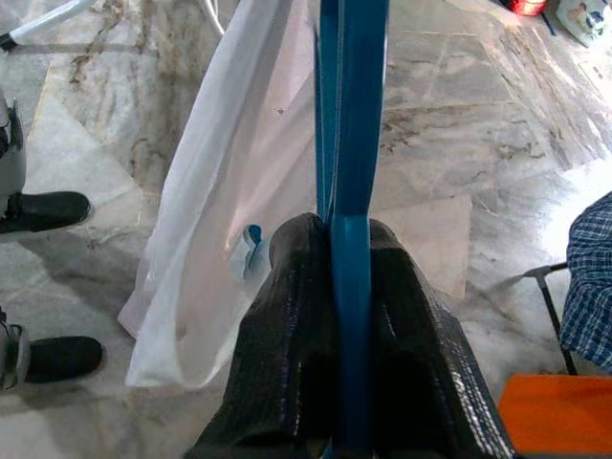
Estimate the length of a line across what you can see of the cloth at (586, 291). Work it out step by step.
Real size ≈ 24.9 cm
Edges: (586, 210), (586, 358)
Apparent size = 358 − 210 = 148 px
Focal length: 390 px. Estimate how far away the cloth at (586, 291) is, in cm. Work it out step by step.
Distance = focal length × real size / apparent size = 390 × 24.9 / 148 = 65.6 cm
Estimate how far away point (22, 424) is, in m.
0.585
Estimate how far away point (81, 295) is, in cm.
67.0
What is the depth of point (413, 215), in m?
0.998
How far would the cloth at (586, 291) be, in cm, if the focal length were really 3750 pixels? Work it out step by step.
Distance = focal length × real size / apparent size = 3750 × 24.9 / 148 = 630.9 cm
